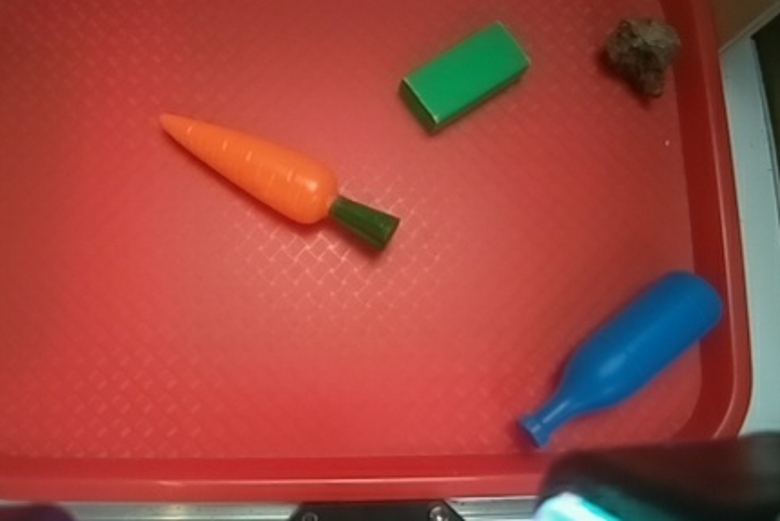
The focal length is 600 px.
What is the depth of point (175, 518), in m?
0.290
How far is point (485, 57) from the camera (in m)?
0.295
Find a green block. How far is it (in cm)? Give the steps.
Location: (463, 77)
Edges: (414, 109), (518, 42)
Apparent span = √((518 - 414)² + (109 - 42)²) = 124 px
Physical span ≈ 6.4 cm
Depth = focal length × physical span / apparent span = 600 × 6.4 / 124 = 31.0 cm
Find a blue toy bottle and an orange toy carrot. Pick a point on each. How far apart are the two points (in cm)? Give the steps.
Blue toy bottle: at (626, 354), depth ≈ 27.3 cm
Orange toy carrot: at (273, 178), depth ≈ 28.0 cm
Gap across the image ≈ 18.4 cm
Depth gap = 28.0 - 27.3 = 0.7 cm
Total distance = √(gap across the image² + depth gap²) = √(18.4² + 0.7²) = 18.4 cm
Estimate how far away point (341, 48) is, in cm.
30.9
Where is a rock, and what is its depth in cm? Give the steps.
Location: (644, 53)
Edges: (628, 85), (651, 18)
Apparent span = √((651 - 628)² + (85 - 18)²) = 71 px
Physical span ≈ 3.4 cm
Depth = focal length × physical span / apparent span = 600 × 3.4 / 71 = 28.7 cm
